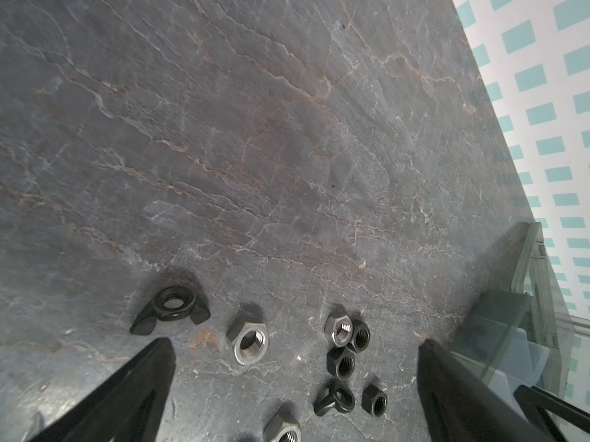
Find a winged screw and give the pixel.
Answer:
[172,306]

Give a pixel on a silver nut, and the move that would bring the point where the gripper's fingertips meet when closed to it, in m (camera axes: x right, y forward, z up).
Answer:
(249, 343), offset (-0.029, 0.068, -0.027)

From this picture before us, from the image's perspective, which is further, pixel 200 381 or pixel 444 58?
pixel 444 58

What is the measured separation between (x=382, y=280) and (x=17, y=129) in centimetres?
26.1

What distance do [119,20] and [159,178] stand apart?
7.9cm

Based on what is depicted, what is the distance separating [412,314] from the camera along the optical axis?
0.264 m

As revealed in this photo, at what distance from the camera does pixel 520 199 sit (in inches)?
17.18

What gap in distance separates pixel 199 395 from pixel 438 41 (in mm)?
402

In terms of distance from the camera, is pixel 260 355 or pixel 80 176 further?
pixel 260 355

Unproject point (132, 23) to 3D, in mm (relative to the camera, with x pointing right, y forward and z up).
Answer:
(-88, 130, 100)

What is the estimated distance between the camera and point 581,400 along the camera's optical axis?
597mm

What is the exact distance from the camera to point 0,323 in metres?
0.105

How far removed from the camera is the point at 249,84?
16.6 cm

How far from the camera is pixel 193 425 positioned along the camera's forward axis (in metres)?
0.148

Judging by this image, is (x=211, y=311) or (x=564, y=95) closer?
(x=211, y=311)

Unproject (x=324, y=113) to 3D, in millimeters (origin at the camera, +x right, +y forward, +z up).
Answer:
(24, 200, 82)

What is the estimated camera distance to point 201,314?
14.2 cm

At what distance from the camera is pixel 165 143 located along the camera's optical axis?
0.139m
